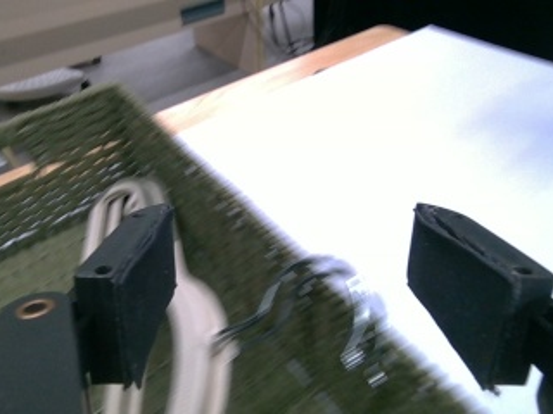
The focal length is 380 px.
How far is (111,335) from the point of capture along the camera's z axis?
0.068m

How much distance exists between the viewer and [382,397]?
0.609 ft

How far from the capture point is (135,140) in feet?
1.095

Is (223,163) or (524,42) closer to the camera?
(223,163)

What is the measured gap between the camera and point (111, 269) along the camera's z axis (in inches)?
2.68

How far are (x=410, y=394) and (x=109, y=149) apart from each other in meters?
0.308

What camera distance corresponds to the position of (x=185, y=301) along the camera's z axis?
214mm

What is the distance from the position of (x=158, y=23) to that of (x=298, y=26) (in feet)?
2.858

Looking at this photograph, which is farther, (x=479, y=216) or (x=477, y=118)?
(x=477, y=118)

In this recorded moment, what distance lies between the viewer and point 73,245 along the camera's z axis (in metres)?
0.334

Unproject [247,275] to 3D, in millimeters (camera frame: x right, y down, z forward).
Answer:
(-20, 47, 260)

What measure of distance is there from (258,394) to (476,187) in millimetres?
304

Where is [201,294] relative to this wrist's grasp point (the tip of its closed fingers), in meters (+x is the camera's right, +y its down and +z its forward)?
(-0.047, 0.044, 0.106)

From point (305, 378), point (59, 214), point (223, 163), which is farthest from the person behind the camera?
point (223, 163)

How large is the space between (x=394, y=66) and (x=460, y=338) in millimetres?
592

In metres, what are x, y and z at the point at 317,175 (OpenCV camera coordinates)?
(0.044, -0.035, 0.414)

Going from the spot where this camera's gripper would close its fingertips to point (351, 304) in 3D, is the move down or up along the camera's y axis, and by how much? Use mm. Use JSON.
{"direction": "down", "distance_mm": 37}

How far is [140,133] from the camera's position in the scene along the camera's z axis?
0.310 meters

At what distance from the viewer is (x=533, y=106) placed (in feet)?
1.692

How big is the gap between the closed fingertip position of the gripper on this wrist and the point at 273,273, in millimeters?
112

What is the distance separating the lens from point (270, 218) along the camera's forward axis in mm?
367

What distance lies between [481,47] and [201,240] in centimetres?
60.9

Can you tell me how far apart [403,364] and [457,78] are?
0.529 meters

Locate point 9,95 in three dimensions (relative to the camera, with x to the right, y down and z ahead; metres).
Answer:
(-1.188, -0.497, 1.585)

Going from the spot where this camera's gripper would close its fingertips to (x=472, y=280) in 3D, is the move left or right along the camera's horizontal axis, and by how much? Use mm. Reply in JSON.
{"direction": "right", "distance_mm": 38}

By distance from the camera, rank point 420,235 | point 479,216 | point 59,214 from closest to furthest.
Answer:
point 420,235 < point 59,214 < point 479,216

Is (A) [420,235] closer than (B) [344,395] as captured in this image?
Yes
